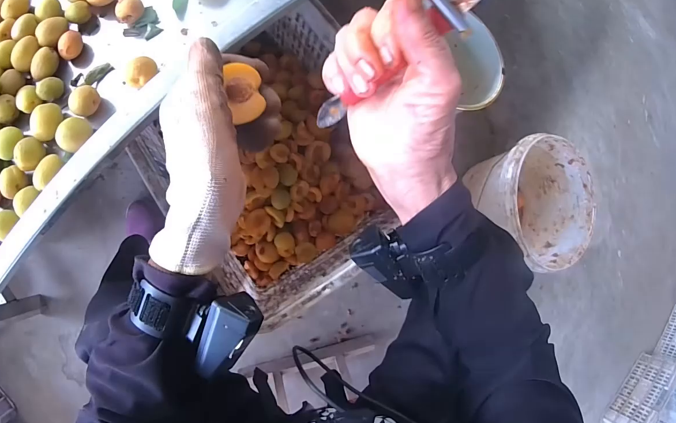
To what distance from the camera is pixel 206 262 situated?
0.733 ft

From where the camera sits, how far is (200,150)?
0.20 metres

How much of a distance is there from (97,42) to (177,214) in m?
0.30

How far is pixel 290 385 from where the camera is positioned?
0.70 meters

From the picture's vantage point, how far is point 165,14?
0.32 metres

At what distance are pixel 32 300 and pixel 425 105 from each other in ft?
2.92

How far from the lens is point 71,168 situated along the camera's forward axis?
0.25 metres

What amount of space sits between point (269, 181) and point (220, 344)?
1.337ft

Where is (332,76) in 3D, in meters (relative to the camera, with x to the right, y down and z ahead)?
(-0.002, -0.088, 0.221)

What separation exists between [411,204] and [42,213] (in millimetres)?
314

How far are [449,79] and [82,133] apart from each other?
0.32 meters

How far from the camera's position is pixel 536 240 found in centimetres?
74.3

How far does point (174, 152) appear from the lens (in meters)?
0.21

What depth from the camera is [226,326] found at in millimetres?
218

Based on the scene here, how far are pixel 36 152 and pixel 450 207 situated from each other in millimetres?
387

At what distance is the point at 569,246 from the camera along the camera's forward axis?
0.64 meters

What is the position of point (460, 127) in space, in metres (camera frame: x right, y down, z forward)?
(0.294, -0.196, 0.792)

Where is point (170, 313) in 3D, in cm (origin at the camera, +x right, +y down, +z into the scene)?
(-11.1, 7.0, 21.4)
